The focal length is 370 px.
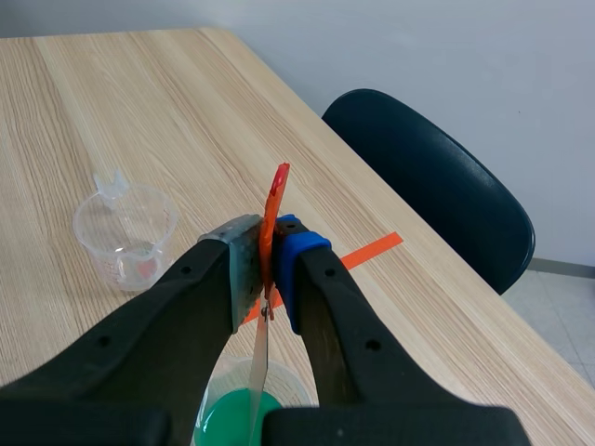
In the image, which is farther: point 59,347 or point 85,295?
point 85,295

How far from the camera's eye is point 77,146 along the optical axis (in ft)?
1.69

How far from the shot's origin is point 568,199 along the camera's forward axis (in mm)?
1255

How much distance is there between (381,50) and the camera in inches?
34.47

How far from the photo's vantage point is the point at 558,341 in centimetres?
139.8

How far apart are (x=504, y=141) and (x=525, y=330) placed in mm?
769

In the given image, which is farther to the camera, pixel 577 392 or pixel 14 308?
pixel 577 392

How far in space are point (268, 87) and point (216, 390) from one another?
1.862 feet

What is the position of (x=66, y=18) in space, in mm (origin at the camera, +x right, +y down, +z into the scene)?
(-533, -458, 808)

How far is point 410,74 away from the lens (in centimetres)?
92.0

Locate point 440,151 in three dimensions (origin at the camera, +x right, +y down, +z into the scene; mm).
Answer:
(226, -114, 599)

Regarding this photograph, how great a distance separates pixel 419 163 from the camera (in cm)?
61.2

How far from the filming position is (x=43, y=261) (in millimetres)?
396

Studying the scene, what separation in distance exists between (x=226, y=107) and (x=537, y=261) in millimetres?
1487

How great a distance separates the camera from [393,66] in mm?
906

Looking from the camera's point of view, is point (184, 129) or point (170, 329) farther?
point (184, 129)

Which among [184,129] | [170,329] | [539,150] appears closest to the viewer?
[170,329]

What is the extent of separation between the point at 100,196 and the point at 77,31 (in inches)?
27.36

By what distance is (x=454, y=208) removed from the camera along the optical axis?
0.58 metres

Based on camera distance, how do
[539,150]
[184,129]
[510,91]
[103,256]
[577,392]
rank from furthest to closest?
1. [539,150]
2. [510,91]
3. [184,129]
4. [577,392]
5. [103,256]

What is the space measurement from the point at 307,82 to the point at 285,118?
32.2 cm

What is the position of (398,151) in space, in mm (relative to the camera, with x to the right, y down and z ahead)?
(166, -120, 633)

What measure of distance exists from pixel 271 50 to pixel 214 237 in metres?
0.88
